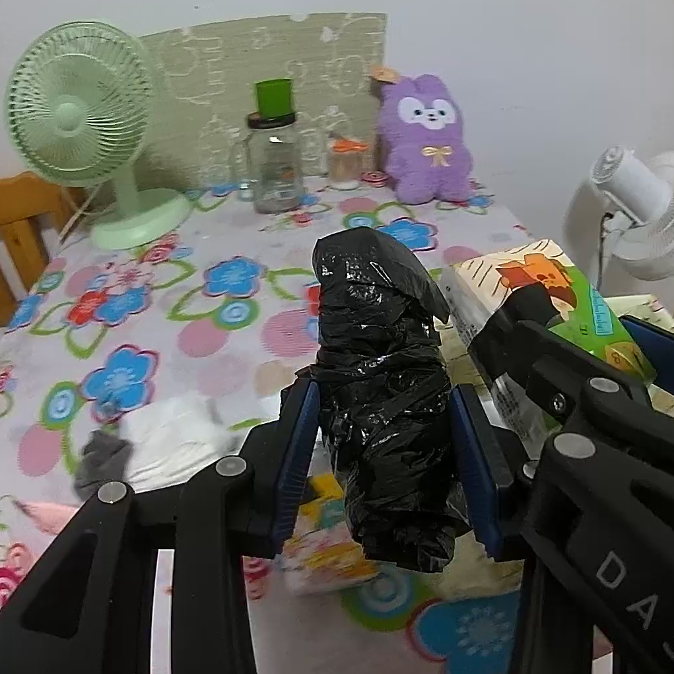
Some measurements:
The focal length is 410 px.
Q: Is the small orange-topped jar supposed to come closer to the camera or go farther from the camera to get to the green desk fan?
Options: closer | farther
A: closer
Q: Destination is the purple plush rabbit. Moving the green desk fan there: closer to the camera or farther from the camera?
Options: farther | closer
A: farther
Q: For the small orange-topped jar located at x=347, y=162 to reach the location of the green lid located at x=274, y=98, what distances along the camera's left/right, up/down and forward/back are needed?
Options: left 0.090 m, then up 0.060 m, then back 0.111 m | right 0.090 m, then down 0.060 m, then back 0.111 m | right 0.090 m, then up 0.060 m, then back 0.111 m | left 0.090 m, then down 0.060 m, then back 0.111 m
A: left 0.090 m, then up 0.060 m, then back 0.111 m
